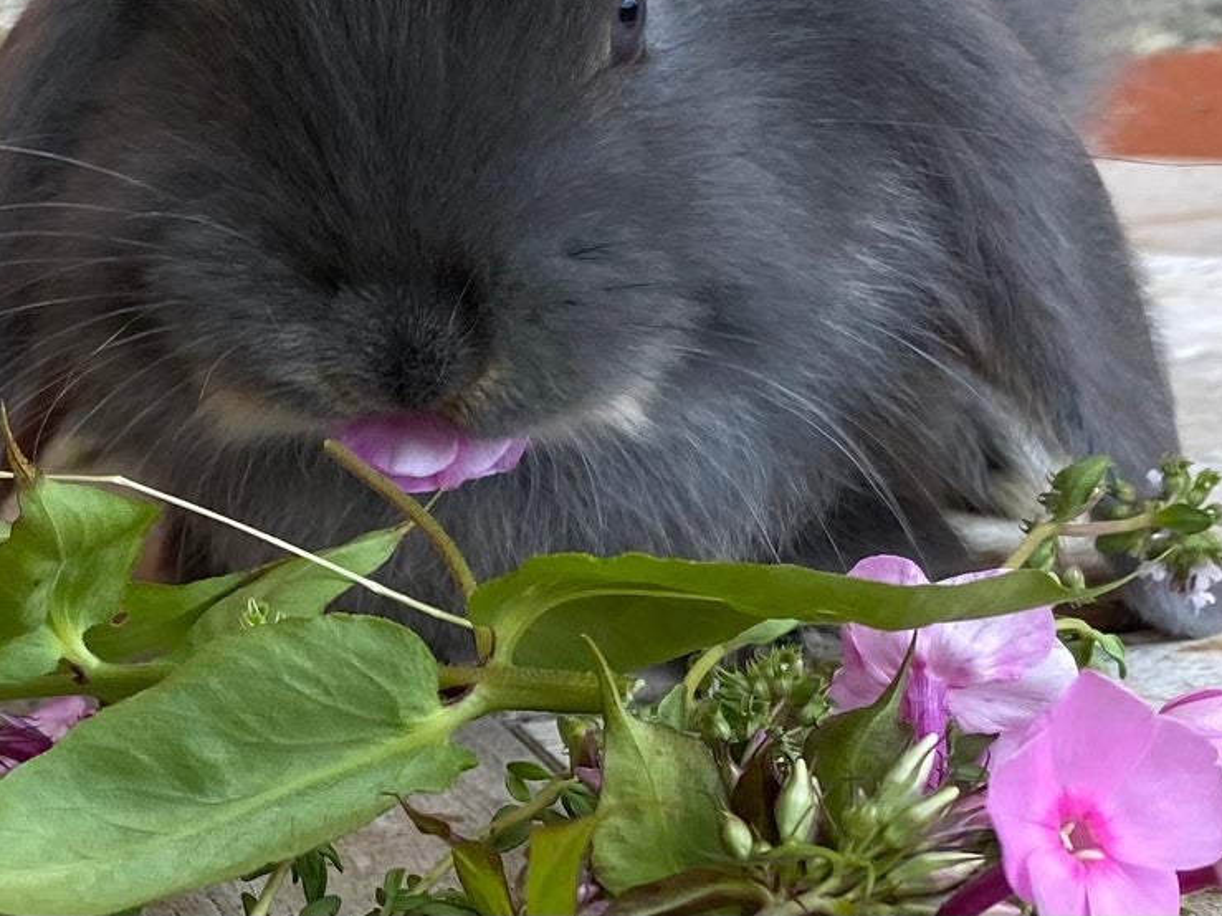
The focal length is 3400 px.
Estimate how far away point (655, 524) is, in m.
0.558
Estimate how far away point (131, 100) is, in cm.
54.8
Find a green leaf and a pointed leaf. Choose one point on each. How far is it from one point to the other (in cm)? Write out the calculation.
Green leaf: pixel (706, 607), depth ≈ 41.8 cm
Pointed leaf: pixel (200, 772), depth ≈ 39.5 cm
Difference in the image plane ≈ 6.3 cm
Depth difference = 41.8 - 39.5 = 2.3 cm
Straight-line distance = √(difference in the image plane² + depth difference²) = √(6.3² + 2.3²) = 6.7 cm
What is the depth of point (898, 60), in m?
0.546
